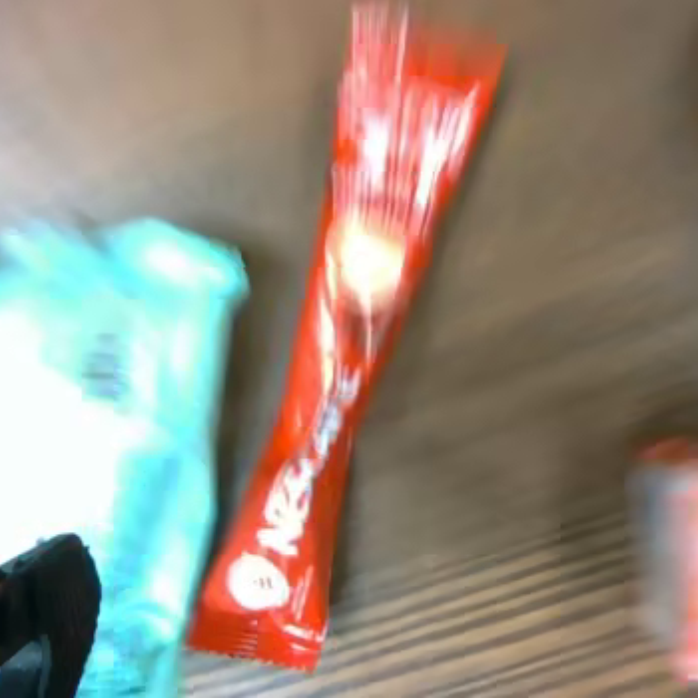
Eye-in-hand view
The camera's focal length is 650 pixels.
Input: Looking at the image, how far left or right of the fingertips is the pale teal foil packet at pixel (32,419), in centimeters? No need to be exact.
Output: left: 10 cm
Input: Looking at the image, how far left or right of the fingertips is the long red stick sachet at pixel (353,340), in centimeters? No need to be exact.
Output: left: 2 cm
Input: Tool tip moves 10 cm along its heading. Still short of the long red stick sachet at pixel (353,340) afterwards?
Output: no
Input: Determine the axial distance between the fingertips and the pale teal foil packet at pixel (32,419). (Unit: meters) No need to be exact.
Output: 0.07 m
